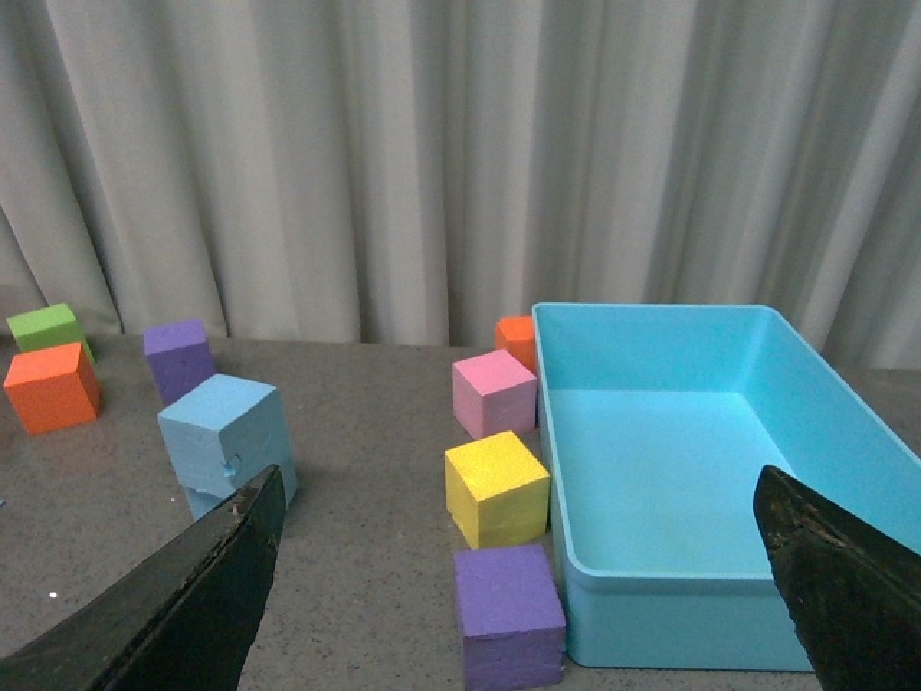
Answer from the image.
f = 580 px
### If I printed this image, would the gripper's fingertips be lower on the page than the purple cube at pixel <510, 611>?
No.

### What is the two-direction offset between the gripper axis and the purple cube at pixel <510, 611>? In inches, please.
Go 0.8 in right and 8.6 in down.

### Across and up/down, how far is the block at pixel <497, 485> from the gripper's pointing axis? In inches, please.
Go 0.6 in right and 8.4 in down.

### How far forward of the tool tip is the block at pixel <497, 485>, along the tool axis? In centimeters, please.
22.7 cm from the fingertips.

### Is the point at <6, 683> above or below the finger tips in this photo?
The point at <6, 683> appears below the finger tips in the photo.

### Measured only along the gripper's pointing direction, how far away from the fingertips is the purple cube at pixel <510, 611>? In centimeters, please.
Still 13.0 cm.

